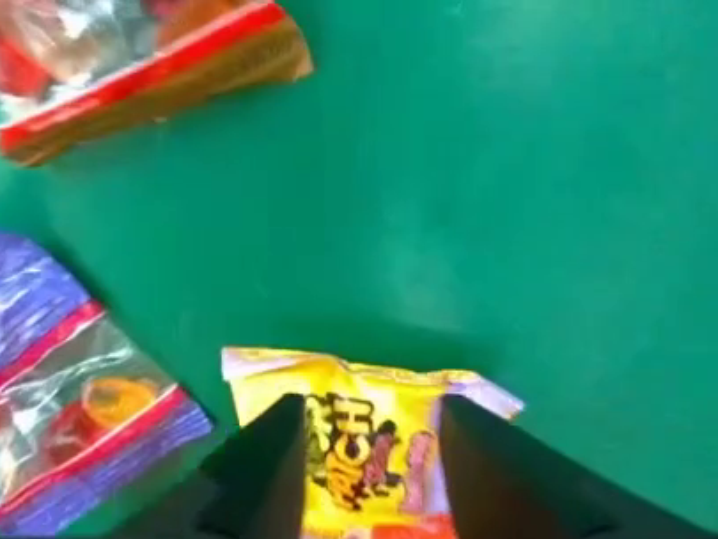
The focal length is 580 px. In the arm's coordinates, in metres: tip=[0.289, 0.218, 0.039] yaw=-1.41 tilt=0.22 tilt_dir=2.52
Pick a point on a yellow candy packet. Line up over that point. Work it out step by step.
Yellow candy packet: pixel (369, 451)
Where the gripper would land: (389, 358)
Error right in the picture ≈ -0.003 m
Error up in the picture ≈ -0.020 m
Picture right, in the arm's axes = (cos(yaw), sin(yaw)) = (cos(-1.41), sin(-1.41)) = (0.160, -0.987)
Picture up, in the arm's axes = (-sin(yaw), cos(yaw)) = (0.987, 0.160)
Move = error right × picture right + error up × picture up = -0.003 × (0.160, -0.987) + (-0.020) × (0.987, 0.160) = (-0.020, 0.000) m
Target = tip + move = (0.289, 0.218) + (-0.020, 0.000) = (0.269, 0.218) m
Length of the move = √((-0.020)² + 0.000²) = 0.02000 m
Lined up before moving (within 0.02 m)? 0.02000 ≥ 0.02, so no
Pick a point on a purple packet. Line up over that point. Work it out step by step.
Purple packet: pixel (25, 390)
Where the gripper would land: (389, 358)
Error right in the picture ≈ -0.102 m
Error up in the picture ≈ -0.024 m
Picture right, in the arm's axes = (cos(yaw), sin(yaw)) = (cos(-1.41), sin(-1.41)) = (0.160, -0.987)
Picture up, in the arm's axes = (-sin(yaw), cos(yaw)) = (0.987, 0.160)
Move = error right × picture right + error up × picture up = -0.102 × (0.160, -0.987) + (-0.024) × (0.987, 0.160) = (-0.040, 0.097) m
Target = tip + move = (0.289, 0.218) + (-0.040, 0.097) = (0.249, 0.315) m
Length of the move = √((-0.040)² + 0.097²) = 0.105 m
Lined up before moving (within 0.02 m)? 0.105 ≥ 0.02, so no
